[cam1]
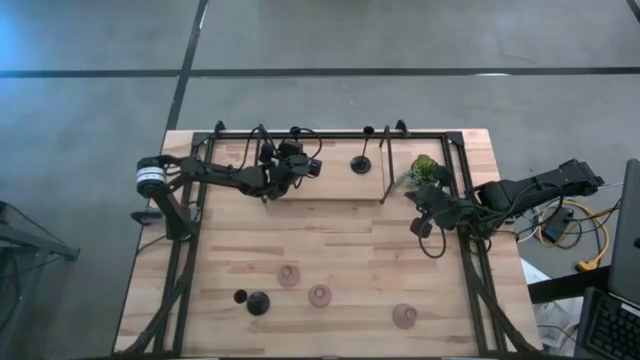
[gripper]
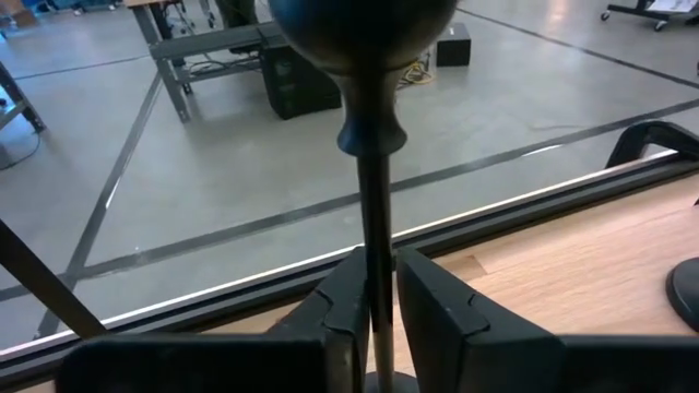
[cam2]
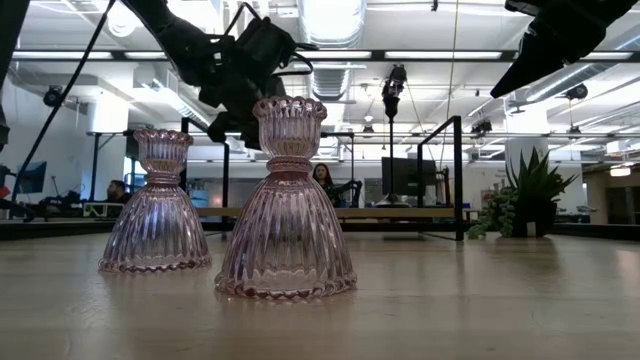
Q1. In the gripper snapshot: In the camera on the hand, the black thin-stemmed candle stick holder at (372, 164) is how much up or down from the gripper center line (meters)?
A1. Looks like 0.037 m up.

